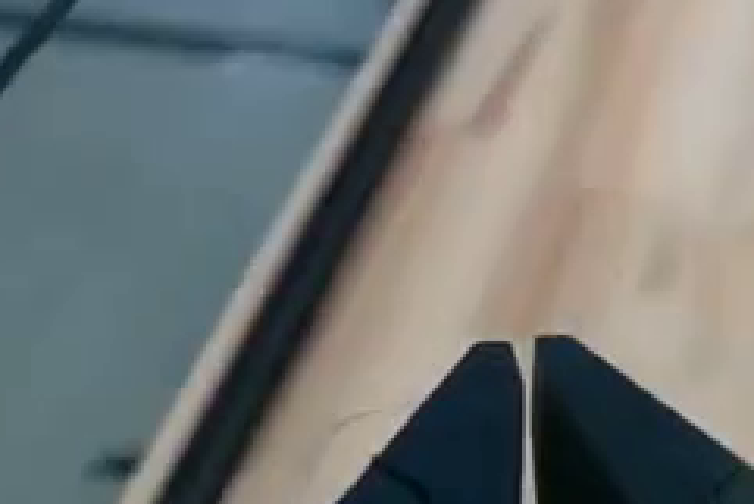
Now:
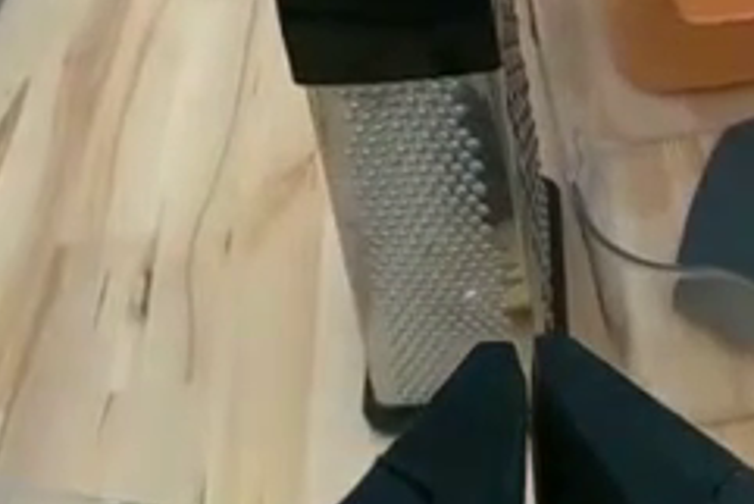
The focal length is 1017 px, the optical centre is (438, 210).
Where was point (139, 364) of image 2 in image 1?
[653, 338]
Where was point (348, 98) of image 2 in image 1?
out of view
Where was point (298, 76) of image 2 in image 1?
out of view
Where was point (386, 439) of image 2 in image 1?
out of view
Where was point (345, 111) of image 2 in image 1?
out of view
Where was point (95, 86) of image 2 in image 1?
[623, 24]
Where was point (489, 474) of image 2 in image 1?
on the gripper
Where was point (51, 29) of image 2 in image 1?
out of view
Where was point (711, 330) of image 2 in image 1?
out of view
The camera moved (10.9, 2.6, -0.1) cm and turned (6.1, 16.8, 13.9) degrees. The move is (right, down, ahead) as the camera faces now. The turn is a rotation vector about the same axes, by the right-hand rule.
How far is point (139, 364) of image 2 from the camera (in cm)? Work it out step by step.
In image 1: (653, 338)
Lens distortion: small
With the camera's turn undone = (653, 338) rotated by (-6.1, -16.8, -13.9) degrees = (393, 426)
Shift in x = 393 - 139 = 254 px
Pixels from centre = 393 - 438 = -45 px
Depth = (focal length * move right - pixels from centre * move ahead) / shift = (1017 * 10.9 - (-45) * (-0.1)) / 254 = (11085.3 - 4.5) / 254 = 11080.8 / 254 = 43.6 cm
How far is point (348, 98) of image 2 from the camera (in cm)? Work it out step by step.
In image 1: out of view, so can't triangulate
Depth ~ 26.9 cm
